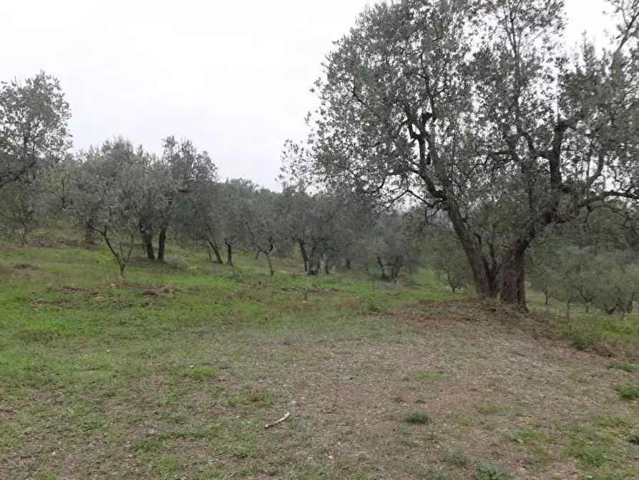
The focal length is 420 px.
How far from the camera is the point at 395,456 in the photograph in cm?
520

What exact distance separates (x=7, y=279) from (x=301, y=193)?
2136 cm

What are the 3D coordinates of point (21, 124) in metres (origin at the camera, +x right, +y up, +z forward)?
(-15.68, 6.07, 21.95)

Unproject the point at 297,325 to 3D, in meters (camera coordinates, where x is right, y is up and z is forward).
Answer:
(-0.71, -2.73, 13.34)

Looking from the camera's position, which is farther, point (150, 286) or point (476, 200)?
point (150, 286)

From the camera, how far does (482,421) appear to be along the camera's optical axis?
622cm

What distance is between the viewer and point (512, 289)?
16.2 metres

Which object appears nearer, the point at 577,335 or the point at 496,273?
the point at 577,335

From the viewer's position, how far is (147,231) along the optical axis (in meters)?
29.6

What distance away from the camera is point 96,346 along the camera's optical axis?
10422 mm

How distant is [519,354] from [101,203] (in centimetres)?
1839

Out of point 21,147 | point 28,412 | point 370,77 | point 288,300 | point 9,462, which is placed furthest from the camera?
point 21,147

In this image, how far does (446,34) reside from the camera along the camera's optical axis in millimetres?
14719

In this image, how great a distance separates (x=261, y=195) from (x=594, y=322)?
43880 millimetres

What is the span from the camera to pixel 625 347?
488 inches

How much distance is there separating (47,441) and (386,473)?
4453mm

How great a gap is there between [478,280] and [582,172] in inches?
244

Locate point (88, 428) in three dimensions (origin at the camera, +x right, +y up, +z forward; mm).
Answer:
(-3278, -2674, 5926)

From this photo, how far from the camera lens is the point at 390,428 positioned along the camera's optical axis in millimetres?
5977

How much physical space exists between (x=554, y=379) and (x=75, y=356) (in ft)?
33.8

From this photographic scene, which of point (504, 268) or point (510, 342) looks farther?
point (504, 268)

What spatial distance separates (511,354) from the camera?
33.7 ft

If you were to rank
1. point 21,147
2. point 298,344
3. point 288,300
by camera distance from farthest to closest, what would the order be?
point 21,147 > point 288,300 > point 298,344
